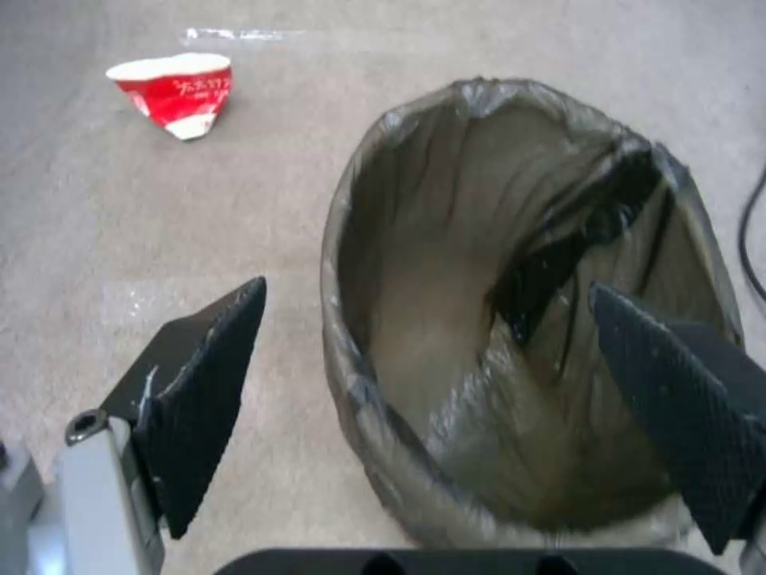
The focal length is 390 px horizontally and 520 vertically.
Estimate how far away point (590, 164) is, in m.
0.289
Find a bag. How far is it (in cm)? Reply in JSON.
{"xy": [479, 264], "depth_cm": 37.6}
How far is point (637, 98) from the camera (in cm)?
68.2
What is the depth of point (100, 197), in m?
0.529
